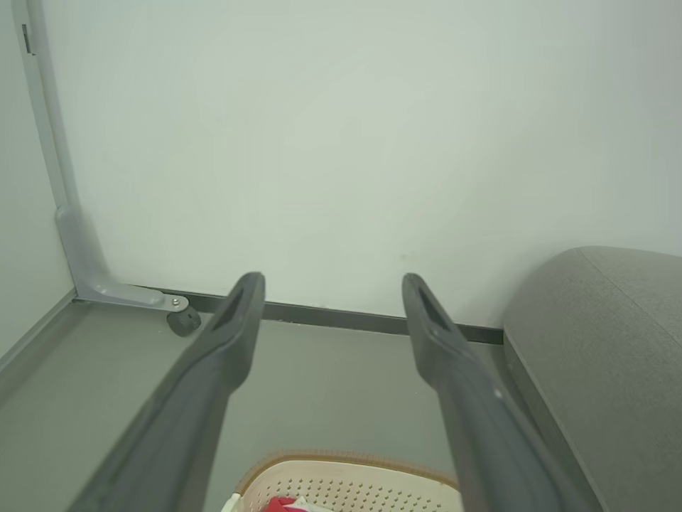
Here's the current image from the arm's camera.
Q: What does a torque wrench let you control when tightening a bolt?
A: How much turning force is applied
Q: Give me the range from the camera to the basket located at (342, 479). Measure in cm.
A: The camera sees the basket located at (342, 479) at a depth of 42.5cm.
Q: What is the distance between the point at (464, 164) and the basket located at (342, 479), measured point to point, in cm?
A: The distance separating the point at (464, 164) and the basket located at (342, 479) is roughly 53.1cm.
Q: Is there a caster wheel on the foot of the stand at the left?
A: Yes, there is.
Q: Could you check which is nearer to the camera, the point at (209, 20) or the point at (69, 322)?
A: In the comparison between the point at (209, 20) and the point at (69, 322), the closer to the camera is the point at (209, 20).
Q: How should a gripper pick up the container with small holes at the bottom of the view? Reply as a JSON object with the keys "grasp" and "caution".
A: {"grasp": "close the fingers on the rim, one inside and one outside the wall", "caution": "keep it level so the contents do not spill out"}
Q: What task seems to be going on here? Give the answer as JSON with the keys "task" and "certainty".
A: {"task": "possibly putting cloth items into a basket or taking them out, or moving the basket", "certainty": "low"}
